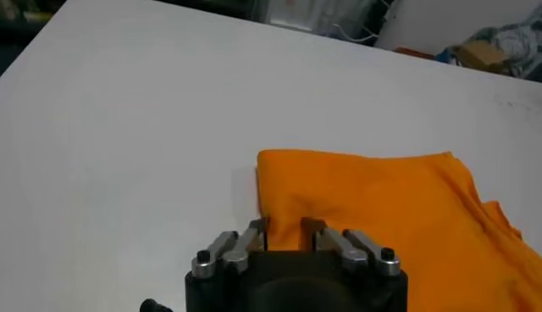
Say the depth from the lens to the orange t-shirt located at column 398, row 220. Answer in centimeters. around 27.4 centimeters
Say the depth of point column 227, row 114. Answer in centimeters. around 32.8 centimeters
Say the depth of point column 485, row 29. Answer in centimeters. around 212.1 centimeters
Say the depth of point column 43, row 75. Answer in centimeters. around 29.1 centimeters
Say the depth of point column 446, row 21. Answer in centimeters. around 203.4 centimeters
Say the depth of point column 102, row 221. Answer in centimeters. around 20.6 centimeters
